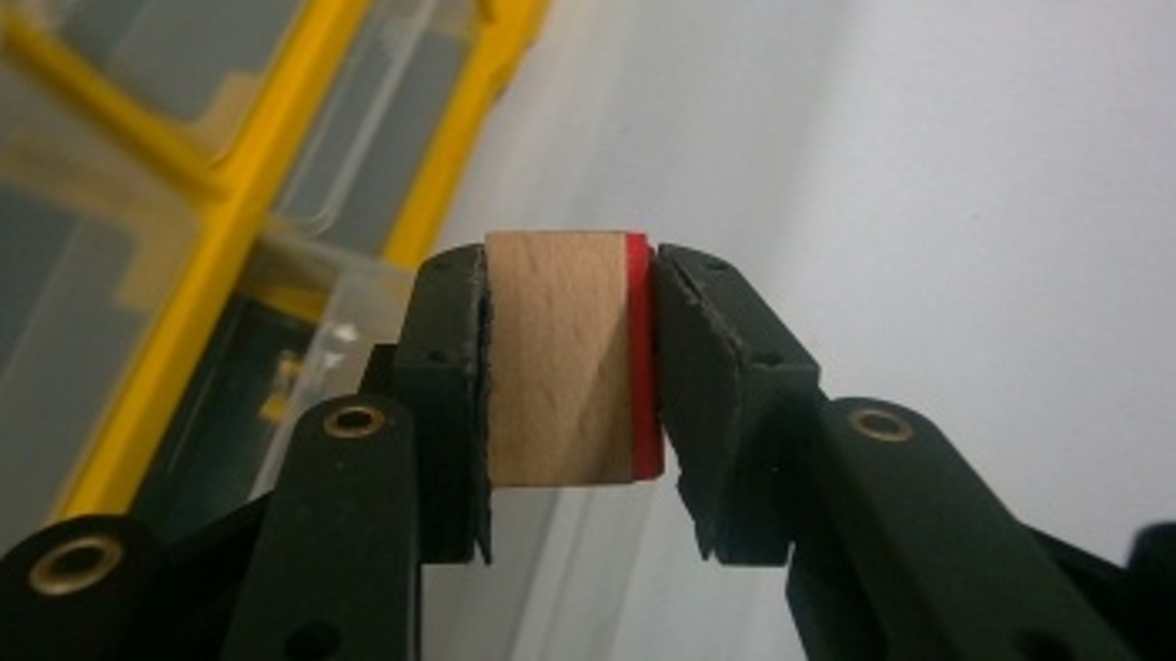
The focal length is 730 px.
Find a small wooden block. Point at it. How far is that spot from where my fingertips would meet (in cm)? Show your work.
Where the fingertips would meet: at (569, 308), depth ≈ 11.4 cm
Small wooden block: at (572, 428), depth ≈ 8.5 cm
Forward = object depth - fingertip depth = 8.5 - 11.4 = -2.9 cm
Right of the fingertips ≈ -0.2 cm
Down from the fingertips ≈ 1.2 cm
Distance = √(forward² + right² + down²) = √((-2.9)² + (-0.2)² + 1.2²) = 3.1 cm
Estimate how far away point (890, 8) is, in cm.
28.4
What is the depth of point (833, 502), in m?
0.062
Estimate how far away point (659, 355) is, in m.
0.089
